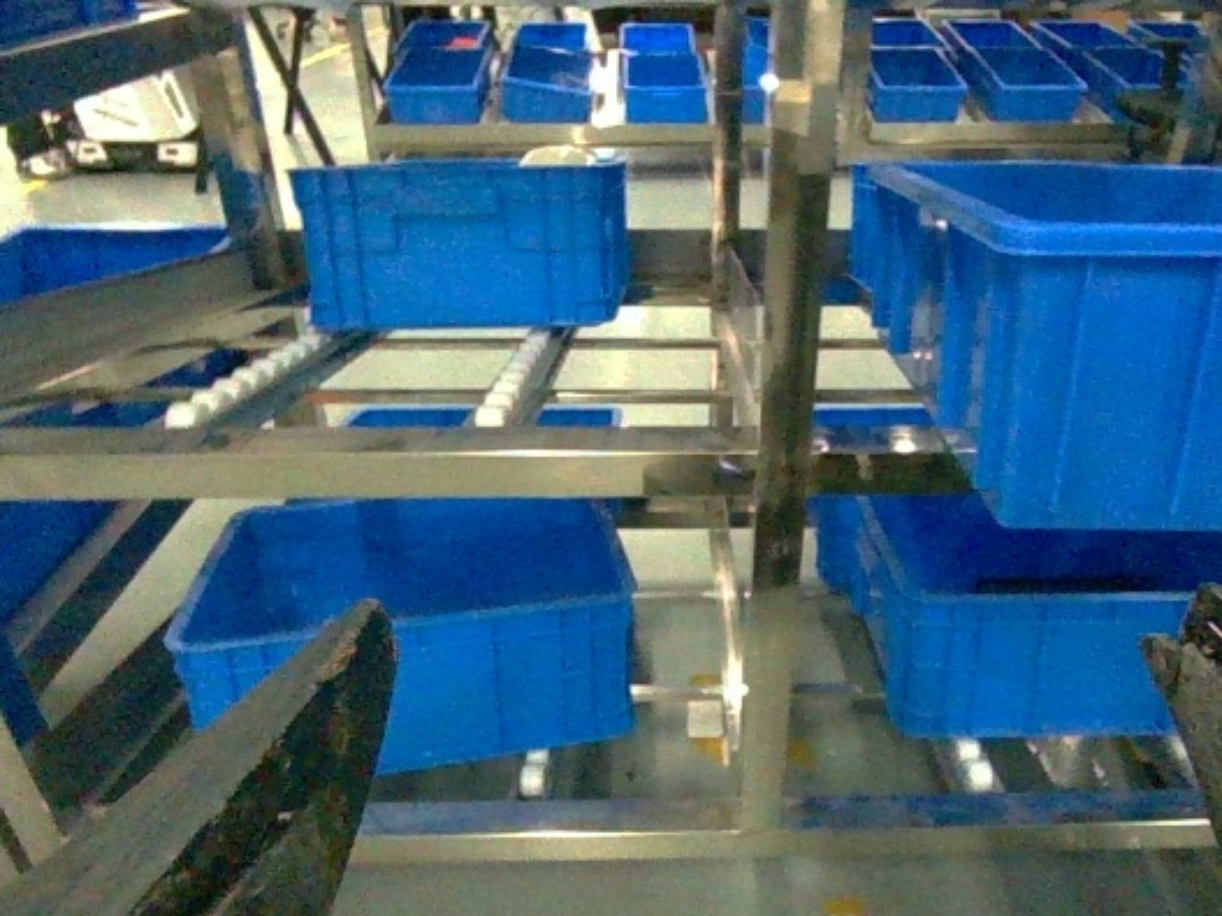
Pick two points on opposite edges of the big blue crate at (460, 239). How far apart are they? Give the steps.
Physical size ≈ 16.5 cm
Edge pixels: (460, 160), (462, 325)
Size in the image = sqrt((462 - 460)^2 + (325 - 160)^2) = 165 px
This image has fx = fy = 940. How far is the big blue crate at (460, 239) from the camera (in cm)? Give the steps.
Distance from the camera = focal length * physical size / size in the image = 940 * 16.5 / 165 = 94.0 cm
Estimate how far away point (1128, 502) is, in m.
0.53
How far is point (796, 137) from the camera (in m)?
0.56
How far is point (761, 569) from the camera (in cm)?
73.1
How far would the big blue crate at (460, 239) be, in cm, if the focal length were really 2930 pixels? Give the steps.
Distance from the camera = focal length * physical size / size in the image = 2930 * 16.5 / 165 = 293.0 cm
